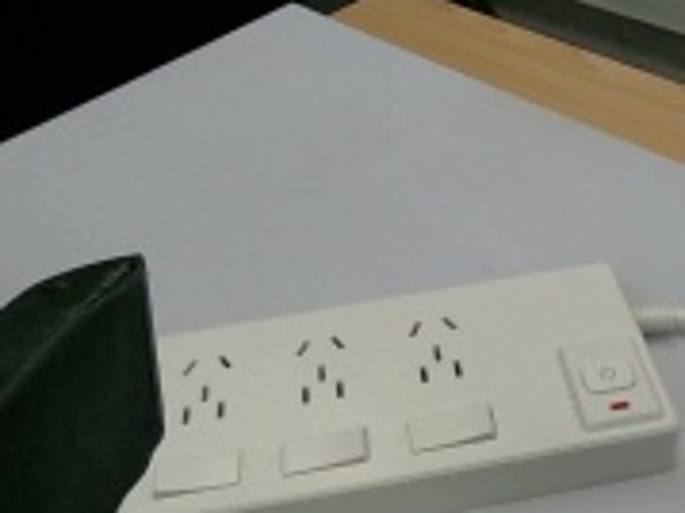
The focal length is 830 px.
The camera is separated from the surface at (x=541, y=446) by 0.274 m.
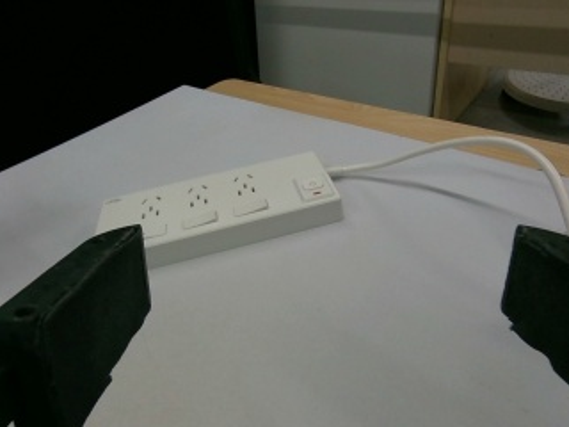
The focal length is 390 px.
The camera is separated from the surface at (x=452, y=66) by 1.422 m.
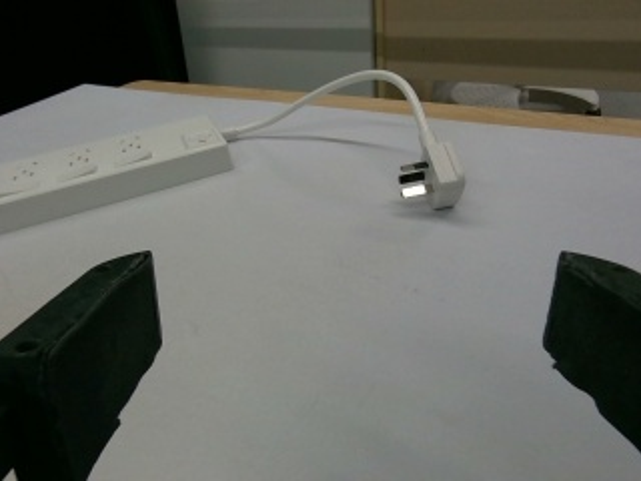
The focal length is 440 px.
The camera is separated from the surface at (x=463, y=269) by 0.243 m.
